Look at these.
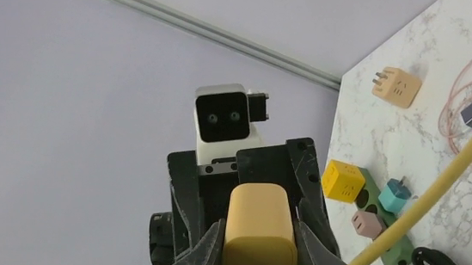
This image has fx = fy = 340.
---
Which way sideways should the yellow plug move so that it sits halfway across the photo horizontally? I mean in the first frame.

Left

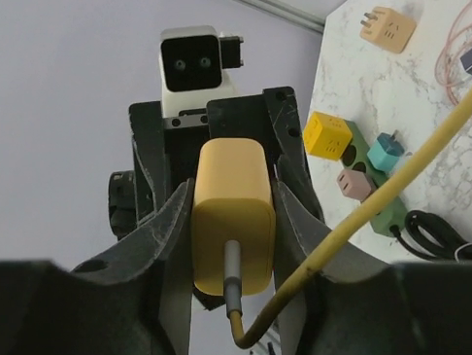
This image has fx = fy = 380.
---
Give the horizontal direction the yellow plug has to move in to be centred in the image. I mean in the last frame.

Left

